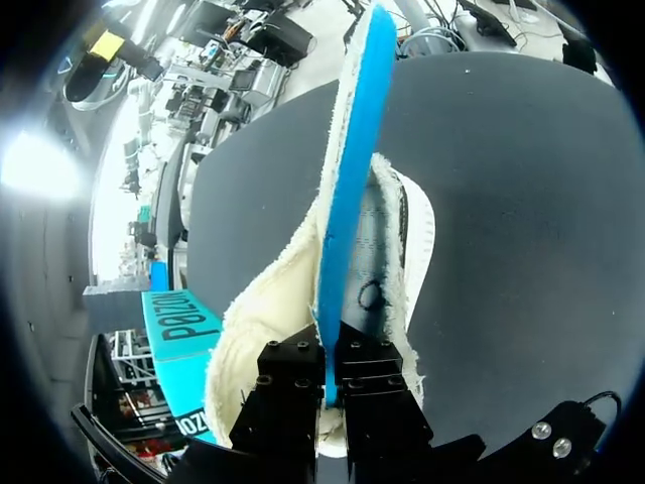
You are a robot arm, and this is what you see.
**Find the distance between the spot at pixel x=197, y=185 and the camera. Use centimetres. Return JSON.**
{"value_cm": 51.7}

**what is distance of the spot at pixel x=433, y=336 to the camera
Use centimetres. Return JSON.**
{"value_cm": 13.3}

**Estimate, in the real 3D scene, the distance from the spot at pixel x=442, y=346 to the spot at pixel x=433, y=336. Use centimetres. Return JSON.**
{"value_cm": 1.1}

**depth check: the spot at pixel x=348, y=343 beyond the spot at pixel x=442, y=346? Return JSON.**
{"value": false}

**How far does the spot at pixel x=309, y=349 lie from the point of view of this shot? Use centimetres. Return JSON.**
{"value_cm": 8.2}

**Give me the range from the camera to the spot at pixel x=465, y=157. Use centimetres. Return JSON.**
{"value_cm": 12.1}

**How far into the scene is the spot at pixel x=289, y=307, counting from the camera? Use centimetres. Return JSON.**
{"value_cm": 12.0}

